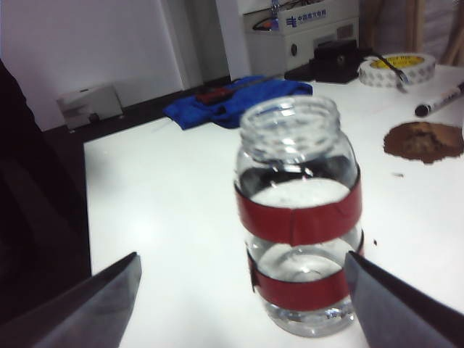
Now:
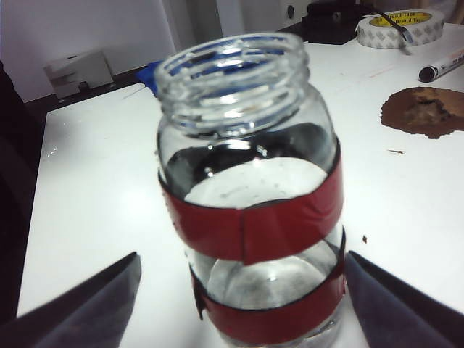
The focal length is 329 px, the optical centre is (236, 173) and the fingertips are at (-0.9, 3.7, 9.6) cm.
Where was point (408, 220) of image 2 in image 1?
[409, 227]
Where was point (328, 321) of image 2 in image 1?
[345, 300]
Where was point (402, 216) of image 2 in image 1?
[404, 224]
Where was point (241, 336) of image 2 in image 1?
[283, 303]
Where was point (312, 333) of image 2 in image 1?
[334, 306]
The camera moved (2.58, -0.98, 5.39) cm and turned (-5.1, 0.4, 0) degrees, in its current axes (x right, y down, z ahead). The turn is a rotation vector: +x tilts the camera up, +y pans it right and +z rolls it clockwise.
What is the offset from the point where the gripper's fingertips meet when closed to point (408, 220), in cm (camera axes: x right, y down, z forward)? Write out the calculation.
Same point in image 1: (409, 227)
Lens distortion: small
Corrected for the turn = (409, 227) rotated by (5.1, -0.4, 0) degrees = (404, 197)
Parallax in y = 197 - 220 = -23 px
Pixels from centre = 197 - 173 = 24 px
Depth = (focal length * move down - pixels from centre * move ahead) / parallax = (329 * (-0.98) - 24 * 5.39) / (-23) = (-322.42 - 129.36) / (-23) = -451.78 / (-23) = 19.6 cm
Right of the camera = (x - centre x) * depth / focal length = (408 - 236) * 19.6 / 329 = 10.2 cm
Down from the camera = (y - centre y) * depth / focal length = (220 - 173) * 19.6 / 329 = 2.8 cm
From the fingertips = (right, down, depth) - fingertips = (10.2, 2.8, 19.6) - (-0.9, 3.7, 9.6) = (11.1, -0.9, 10.0) cm
If I closed now, would that point be between the fingertips? no
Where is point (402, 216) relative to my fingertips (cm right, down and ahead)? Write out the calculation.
Same point in image 1: (404, 224)
Lens distortion: small
Corrected for the turn = (404, 224) rotated by (5.1, -0.4, 0) degrees = (400, 194)
Parallax in y = 194 - 216 = -22 px
Pixels from centre = 194 - 173 = 21 px
Depth = (focal length * move down - pixels from centre * move ahead) / parallax = (329 * (-0.98) - 21 * 5.39) / (-22) = (-322.42 - 113.19) / (-22) = -435.61 / (-22) = 19.8 cm
Right of the camera = (x - centre x) * depth / focal length = (402 - 236) * 19.8 / 329 = 10.0 cm
Down from the camera = (y - centre y) * depth / focal length = (216 - 173) * 19.8 / 329 = 2.6 cm
From the fingertips = (right, down, depth) - fingertips = (10.0, 2.6, 19.8) - (-0.9, 3.7, 9.6) = (10.9, -1.1, 10.2) cm
If I closed now, would that point be between the fingertips? no
